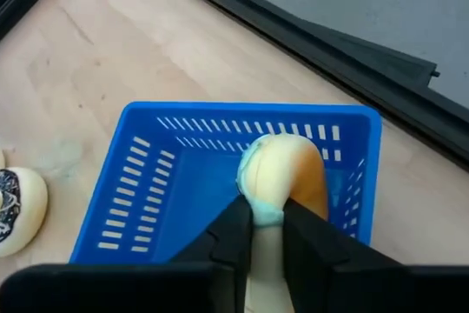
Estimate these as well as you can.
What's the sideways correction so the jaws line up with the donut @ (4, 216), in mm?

About 208 millimetres left.

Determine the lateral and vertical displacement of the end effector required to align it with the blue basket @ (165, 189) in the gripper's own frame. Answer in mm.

You'd move 62 millimetres left and 38 millimetres down.

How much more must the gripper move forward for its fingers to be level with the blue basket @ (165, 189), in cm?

Close to 8.9 centimetres.

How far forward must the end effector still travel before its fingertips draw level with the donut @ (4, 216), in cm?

Estimated 10.9 centimetres.

